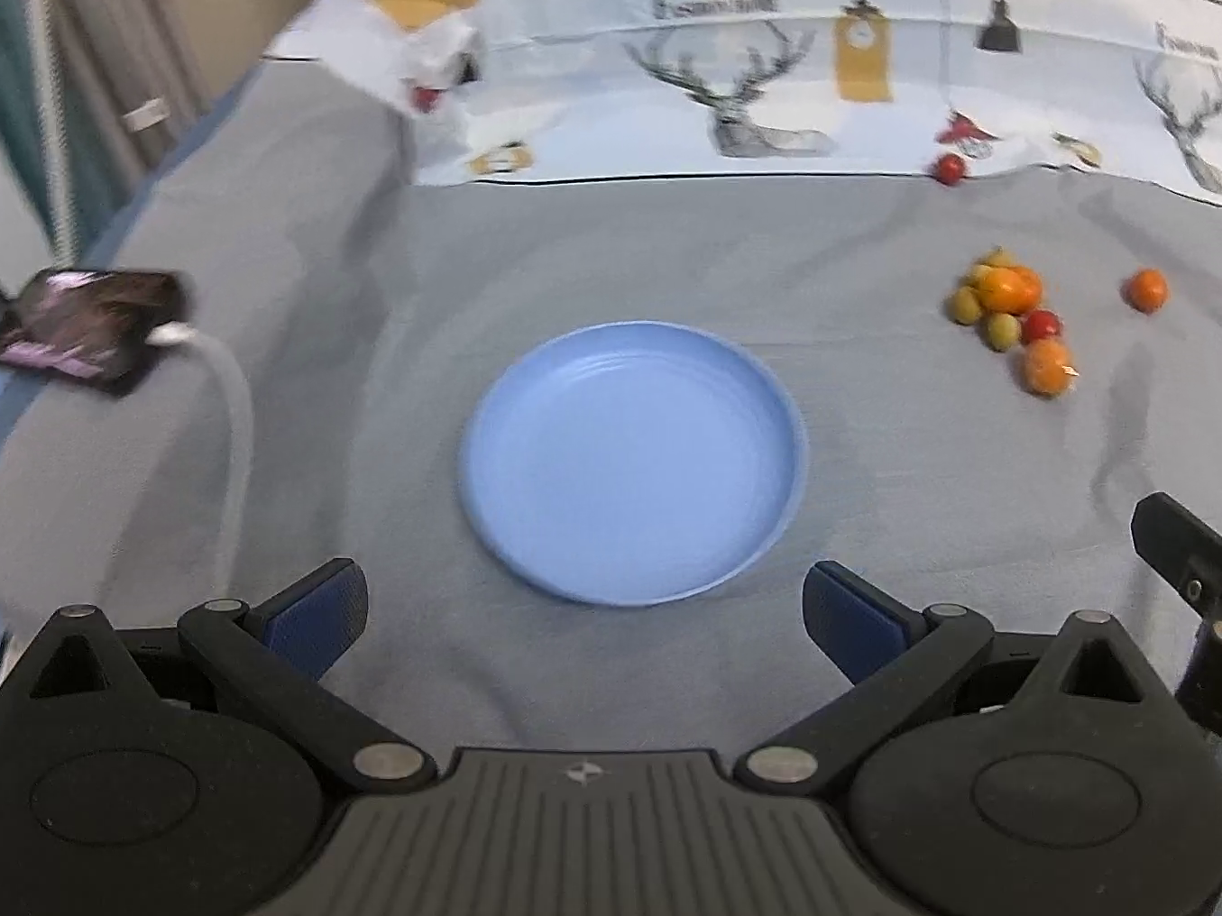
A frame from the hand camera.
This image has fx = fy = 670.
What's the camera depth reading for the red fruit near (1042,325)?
About 16.1 inches from the camera.

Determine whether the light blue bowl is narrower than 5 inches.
No

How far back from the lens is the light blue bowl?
Roughly 15.6 inches from the viewpoint.

